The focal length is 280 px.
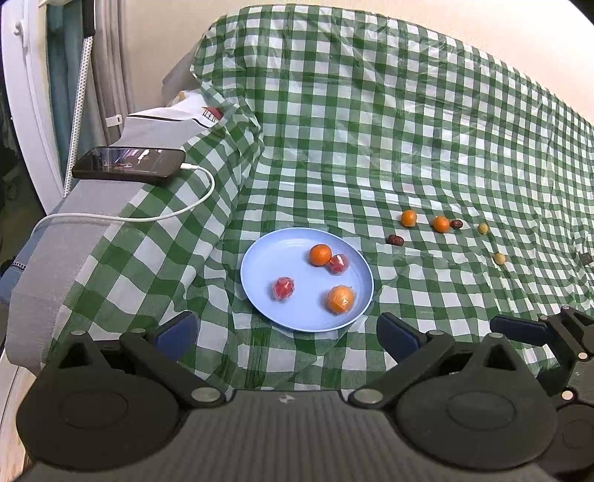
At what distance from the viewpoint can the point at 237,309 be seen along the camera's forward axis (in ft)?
1.18

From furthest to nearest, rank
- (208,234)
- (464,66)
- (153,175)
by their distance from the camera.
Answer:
1. (464,66)
2. (208,234)
3. (153,175)

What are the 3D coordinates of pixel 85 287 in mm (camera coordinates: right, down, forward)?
(-177, 35, 193)

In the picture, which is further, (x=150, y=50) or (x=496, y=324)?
(x=150, y=50)

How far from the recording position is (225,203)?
1.454ft

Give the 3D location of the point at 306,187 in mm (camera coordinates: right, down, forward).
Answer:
(41, -133, 607)

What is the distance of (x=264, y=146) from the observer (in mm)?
638

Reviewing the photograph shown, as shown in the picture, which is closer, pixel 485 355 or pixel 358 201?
pixel 485 355

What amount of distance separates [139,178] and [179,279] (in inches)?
5.65

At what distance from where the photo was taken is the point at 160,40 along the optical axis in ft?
2.19

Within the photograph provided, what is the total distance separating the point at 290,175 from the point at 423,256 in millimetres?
350

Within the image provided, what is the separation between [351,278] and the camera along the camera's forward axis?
424 mm

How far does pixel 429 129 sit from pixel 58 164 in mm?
1162

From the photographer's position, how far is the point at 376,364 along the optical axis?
0.33 m

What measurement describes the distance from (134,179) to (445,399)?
36.1 cm

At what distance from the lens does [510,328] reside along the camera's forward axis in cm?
15.2

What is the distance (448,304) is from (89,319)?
493 mm

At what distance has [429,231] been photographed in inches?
21.34

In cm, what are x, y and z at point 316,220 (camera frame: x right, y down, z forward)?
(5.6, -5.1, 53.0)

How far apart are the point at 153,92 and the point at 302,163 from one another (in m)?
0.65

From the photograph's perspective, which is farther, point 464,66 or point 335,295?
point 464,66

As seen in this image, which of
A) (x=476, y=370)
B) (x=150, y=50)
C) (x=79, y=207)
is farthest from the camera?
(x=150, y=50)

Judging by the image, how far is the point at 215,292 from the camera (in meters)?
0.32
